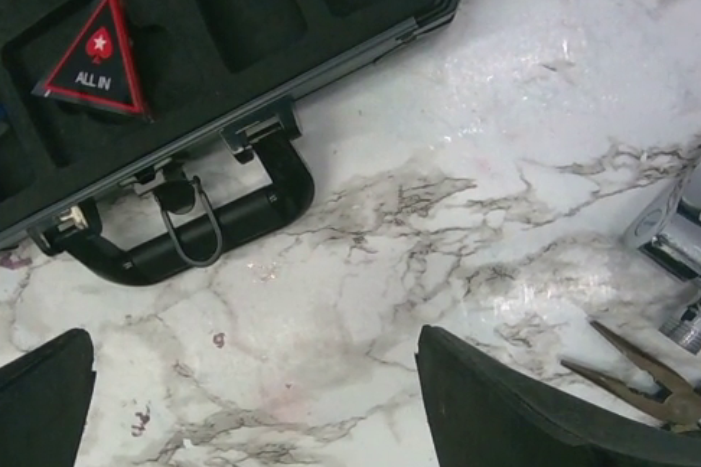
Question: how far left-right is the case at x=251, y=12 relative to the hand
Roughly is fine. Reply in plain English.
Answer: 5 millimetres to the left to line up with the case.

Question: Advance the TCP 100 millimetres along its approach direction: would it remain short of the case? (Y/N)
Answer: Y.

Question: from the fingertips, is the handle at x=270, y=208 under 300 millimetres away
(Y/N)
Answer: Y.

